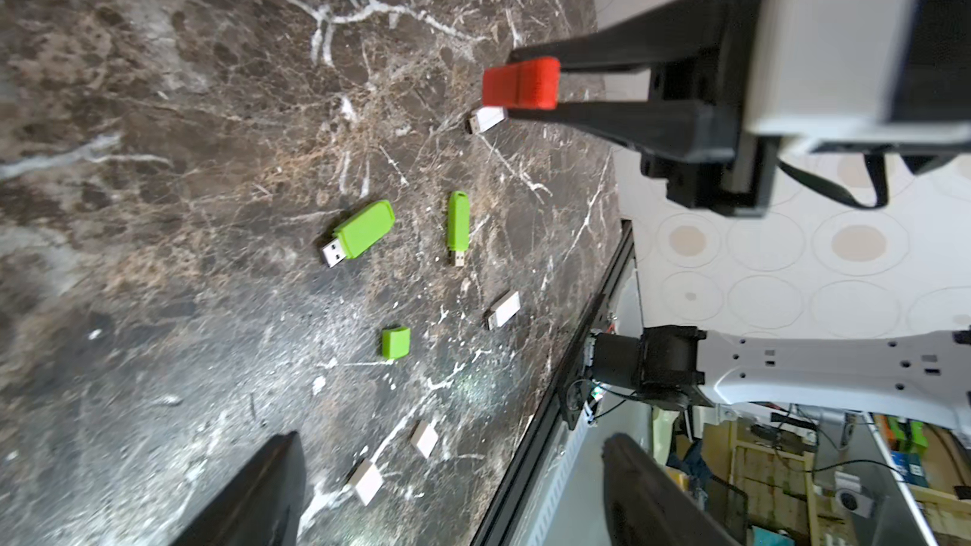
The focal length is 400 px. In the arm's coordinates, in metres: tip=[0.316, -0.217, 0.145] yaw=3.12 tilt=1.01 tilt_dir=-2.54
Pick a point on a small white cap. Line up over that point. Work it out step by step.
Small white cap: at (425, 438)
Where the gripper would land: (207, 362)
Gap right in the picture ≈ 0.142 m
Gap up in the picture ≈ -0.079 m
Picture right, in the arm's axes = (cos(yaw), sin(yaw)) = (cos(3.12), sin(3.12)) = (-1.000, 0.022)
Picture up, in the arm's axes = (-sin(yaw), cos(yaw)) = (-0.022, -1.000)
Move = gap right · picture right + gap up · picture up = 0.142 · (-1.000, 0.022) + (-0.079) · (-0.022, -1.000) = (-0.140, 0.082) m
New position = tip + move = (0.316, -0.217) + (-0.140, 0.082) = (0.176, -0.135) m
Length of the move = √((-0.140)² + 0.082²) = 0.162 m
Lined up to begin with (within 0.02 m)? 0.162 ≥ 0.02, so no
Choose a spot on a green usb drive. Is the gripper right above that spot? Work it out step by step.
Green usb drive: at (357, 234)
Where the gripper would land: (207, 362)
Gap right in the picture ≈ 0.075 m
Gap up in the picture ≈ 0.054 m
Picture right, in the arm's axes = (cos(yaw), sin(yaw)) = (cos(3.12), sin(3.12)) = (-1.000, 0.022)
Picture up, in the arm's axes = (-sin(yaw), cos(yaw)) = (-0.022, -1.000)
Move = gap right · picture right + gap up · picture up = 0.075 · (-1.000, 0.022) + 0.054 · (-0.022, -1.000) = (-0.076, -0.052) m
New position = tip + move = (0.316, -0.217) + (-0.076, -0.052) = (0.240, -0.269) m
Length of the move = √((-0.076)² + (-0.052)²) = 0.092 m
Lined up (within 0.02 m)? 0.092 ≥ 0.02, so no
